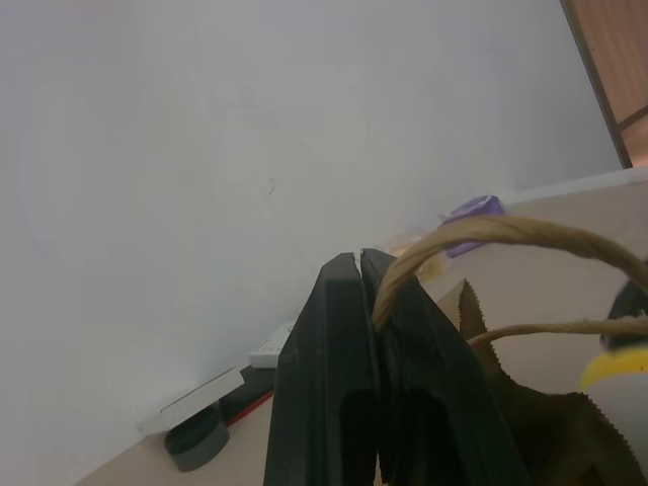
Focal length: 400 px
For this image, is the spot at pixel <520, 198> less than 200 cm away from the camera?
yes
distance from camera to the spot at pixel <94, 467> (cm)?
59.1
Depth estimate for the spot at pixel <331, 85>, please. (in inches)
31.9
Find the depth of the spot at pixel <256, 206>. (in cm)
74.3
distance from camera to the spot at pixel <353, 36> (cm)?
83.3
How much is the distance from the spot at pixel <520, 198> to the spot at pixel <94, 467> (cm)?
95.0
